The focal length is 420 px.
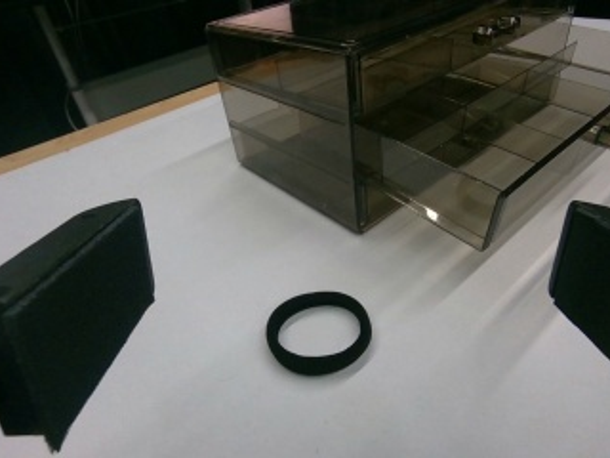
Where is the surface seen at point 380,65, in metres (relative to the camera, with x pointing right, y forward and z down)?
(0.036, 0.194, -0.077)

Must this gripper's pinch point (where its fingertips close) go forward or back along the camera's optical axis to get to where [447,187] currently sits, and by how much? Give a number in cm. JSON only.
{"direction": "forward", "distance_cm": 7.0}

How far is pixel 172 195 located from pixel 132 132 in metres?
0.141

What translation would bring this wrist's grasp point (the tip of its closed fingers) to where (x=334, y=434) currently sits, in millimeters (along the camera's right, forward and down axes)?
(2, 45, 81)

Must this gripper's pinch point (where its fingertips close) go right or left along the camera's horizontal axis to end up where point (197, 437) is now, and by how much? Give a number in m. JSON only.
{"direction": "left", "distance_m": 0.050}

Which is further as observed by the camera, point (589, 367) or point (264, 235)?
point (264, 235)

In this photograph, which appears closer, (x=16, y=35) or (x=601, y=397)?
(x=601, y=397)

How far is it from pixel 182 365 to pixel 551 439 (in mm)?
149

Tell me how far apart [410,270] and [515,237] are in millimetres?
63

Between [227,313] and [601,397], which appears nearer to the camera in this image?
[601,397]

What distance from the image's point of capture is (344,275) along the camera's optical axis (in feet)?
0.712

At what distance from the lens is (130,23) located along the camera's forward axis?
69.42 inches

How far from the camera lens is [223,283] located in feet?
0.734

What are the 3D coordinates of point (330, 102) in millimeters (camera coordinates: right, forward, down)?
(13, 204, -63)

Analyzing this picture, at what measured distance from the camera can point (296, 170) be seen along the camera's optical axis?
0.259 m

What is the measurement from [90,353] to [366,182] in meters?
0.170

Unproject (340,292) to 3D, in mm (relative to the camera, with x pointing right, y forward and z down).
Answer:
(18, 206, 32)

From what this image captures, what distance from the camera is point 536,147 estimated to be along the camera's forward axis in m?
0.288

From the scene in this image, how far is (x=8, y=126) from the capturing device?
1.610 m

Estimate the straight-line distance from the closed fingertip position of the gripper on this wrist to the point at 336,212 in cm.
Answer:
13.9

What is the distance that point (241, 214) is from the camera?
0.273m

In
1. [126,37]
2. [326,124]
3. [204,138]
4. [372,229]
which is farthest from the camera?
[126,37]

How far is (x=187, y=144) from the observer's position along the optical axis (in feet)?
1.205

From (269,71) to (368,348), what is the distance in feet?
0.517

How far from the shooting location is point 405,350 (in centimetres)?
17.7

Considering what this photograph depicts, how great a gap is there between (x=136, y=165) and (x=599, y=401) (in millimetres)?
340

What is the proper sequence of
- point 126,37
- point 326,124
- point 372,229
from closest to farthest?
point 326,124
point 372,229
point 126,37
